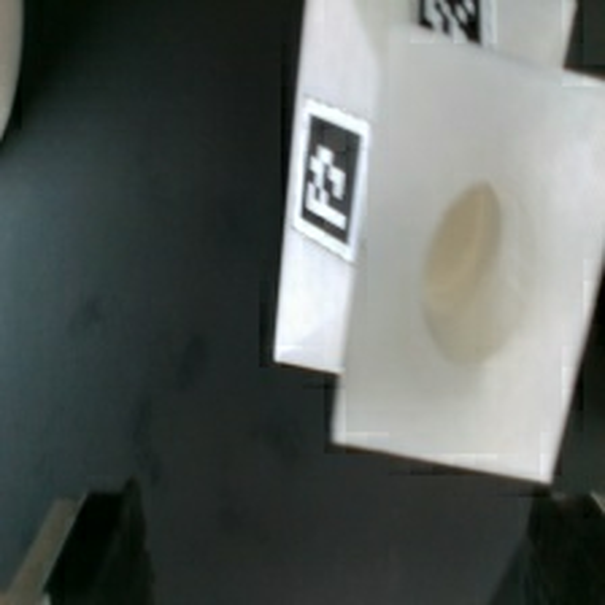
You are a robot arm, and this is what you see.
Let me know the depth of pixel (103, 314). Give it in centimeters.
16.0 cm.
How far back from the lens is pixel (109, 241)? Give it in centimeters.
15.5 cm.
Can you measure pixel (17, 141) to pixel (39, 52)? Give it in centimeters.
1.9 cm.
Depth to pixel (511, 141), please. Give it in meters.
0.092 m.
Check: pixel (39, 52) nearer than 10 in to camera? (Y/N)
Y.
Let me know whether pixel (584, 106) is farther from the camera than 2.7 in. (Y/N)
Y.
